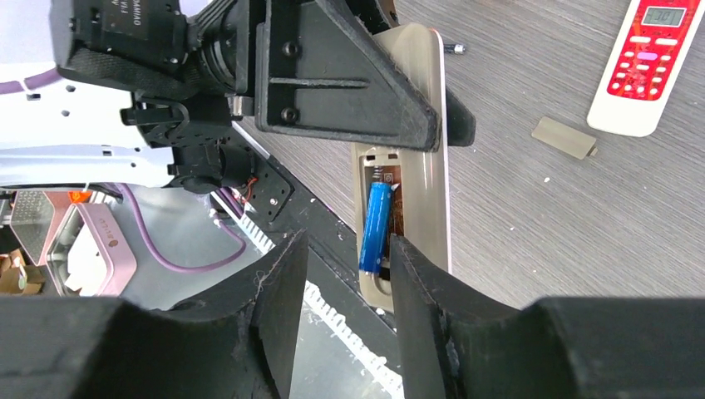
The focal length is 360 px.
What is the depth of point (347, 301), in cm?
48.3
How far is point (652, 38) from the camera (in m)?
0.317
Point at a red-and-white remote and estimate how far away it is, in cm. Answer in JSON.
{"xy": [662, 21], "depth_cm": 31.3}
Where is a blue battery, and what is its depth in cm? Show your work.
Pixel: (380, 190)
Endpoints: (369, 272), (383, 183)
Span in pixels = √((383 - 369)² + (272 - 183)²) = 90 px
Real span ≈ 4.2 cm
Distance from the camera = focal length × real span / span in pixels = 360 × 4.2 / 90 = 16.8 cm
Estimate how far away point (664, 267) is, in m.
0.328
